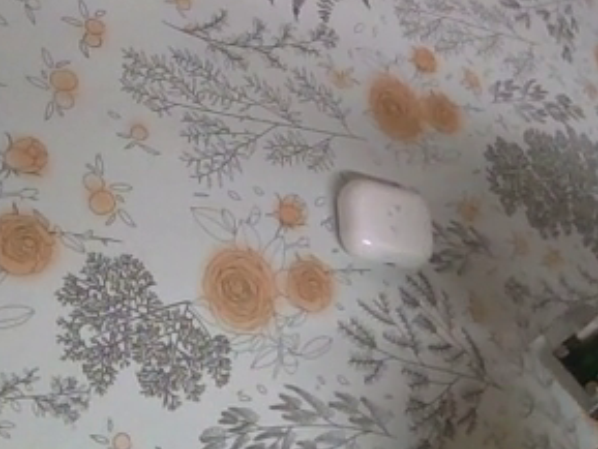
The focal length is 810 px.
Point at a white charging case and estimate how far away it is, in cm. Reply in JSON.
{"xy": [383, 220], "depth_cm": 42.8}
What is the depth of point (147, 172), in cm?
38.3
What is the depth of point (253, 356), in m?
0.37
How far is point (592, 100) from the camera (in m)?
0.64
